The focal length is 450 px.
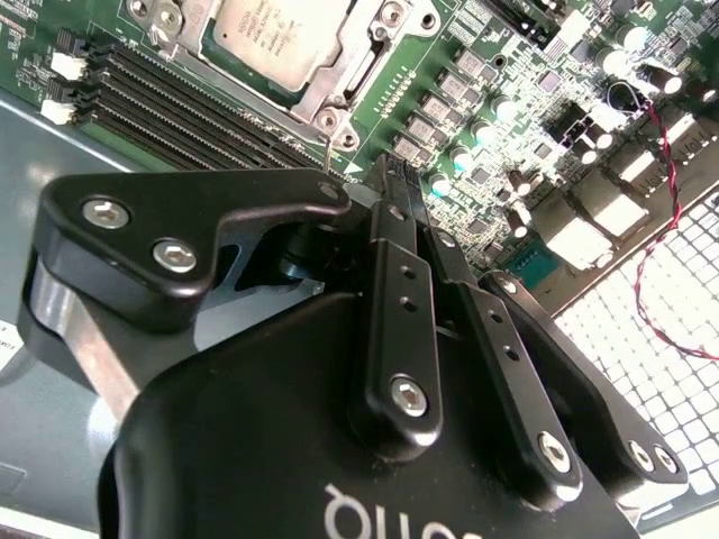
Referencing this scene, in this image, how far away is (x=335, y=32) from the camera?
166 mm

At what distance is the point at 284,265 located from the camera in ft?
0.383

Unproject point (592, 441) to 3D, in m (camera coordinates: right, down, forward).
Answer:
(0.050, 0.037, 0.094)

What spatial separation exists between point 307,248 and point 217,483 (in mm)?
72

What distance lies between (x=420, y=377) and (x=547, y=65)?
15.7 cm

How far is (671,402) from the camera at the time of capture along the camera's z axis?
0.465ft

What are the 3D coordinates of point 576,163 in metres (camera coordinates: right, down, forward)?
(0.099, -0.047, 0.199)

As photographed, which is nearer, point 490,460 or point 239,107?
point 490,460

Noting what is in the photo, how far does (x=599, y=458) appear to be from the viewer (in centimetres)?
9.1

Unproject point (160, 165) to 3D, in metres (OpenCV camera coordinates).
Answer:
(-0.092, -0.048, 0.207)

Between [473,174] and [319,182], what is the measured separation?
0.105 m

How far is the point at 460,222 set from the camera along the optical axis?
22.0 cm

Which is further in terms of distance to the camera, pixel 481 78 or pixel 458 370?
pixel 481 78

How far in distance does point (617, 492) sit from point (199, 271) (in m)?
0.090

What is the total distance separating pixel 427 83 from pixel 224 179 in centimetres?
11.5

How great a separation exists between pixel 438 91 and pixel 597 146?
2.86 inches

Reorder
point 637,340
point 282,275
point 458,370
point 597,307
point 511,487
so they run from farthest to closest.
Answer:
point 597,307 → point 637,340 → point 282,275 → point 458,370 → point 511,487

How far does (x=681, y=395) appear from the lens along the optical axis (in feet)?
0.460

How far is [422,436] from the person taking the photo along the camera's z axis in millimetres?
65

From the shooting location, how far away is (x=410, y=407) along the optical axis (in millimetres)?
68

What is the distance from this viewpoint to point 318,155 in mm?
203

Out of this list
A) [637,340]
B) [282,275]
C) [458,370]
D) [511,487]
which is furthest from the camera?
[637,340]

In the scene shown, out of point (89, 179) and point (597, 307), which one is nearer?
point (89, 179)
